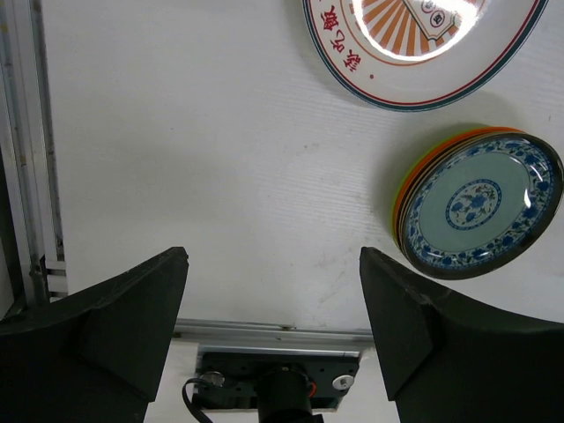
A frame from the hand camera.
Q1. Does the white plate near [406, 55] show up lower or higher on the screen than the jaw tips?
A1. Higher

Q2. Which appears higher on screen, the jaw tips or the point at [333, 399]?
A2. The jaw tips

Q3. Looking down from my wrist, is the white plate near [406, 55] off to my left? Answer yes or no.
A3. No

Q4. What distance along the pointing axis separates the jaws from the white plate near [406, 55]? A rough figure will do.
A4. 0.18 metres

